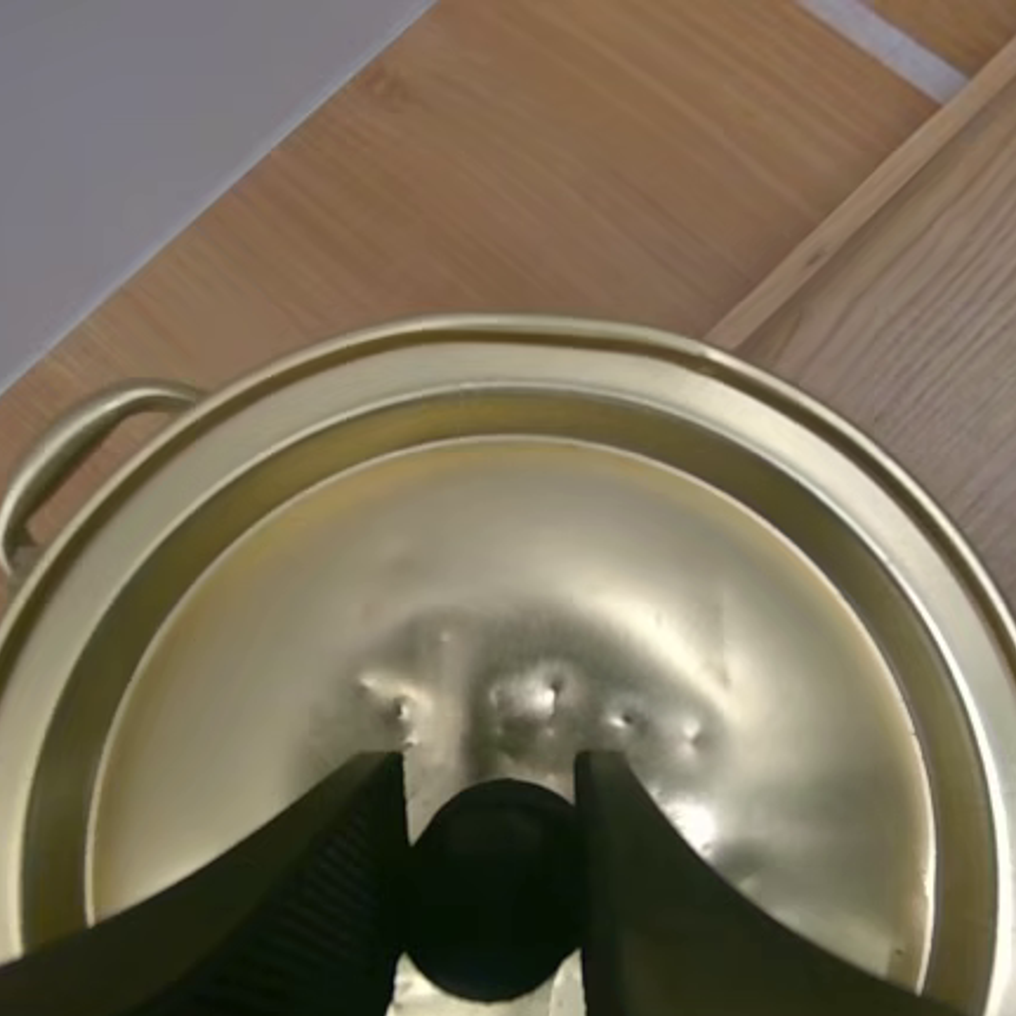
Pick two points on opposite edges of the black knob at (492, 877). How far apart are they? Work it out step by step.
Physical size ≈ 2.8 cm
Opposite edges: (492, 781), (492, 1003)
Size in pixels = 1003 − 781 = 222 px
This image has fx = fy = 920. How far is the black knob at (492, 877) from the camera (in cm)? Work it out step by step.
Distance = focal length × physical size / size in pixels = 920 × 2.8 / 222 = 11.6 cm
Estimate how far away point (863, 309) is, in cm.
24.8
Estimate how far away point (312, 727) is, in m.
0.15
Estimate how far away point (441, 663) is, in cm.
14.9
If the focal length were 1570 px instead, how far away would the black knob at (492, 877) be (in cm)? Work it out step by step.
Distance = focal length × physical size / size in pixels = 1570 × 2.8 / 222 = 19.8 cm
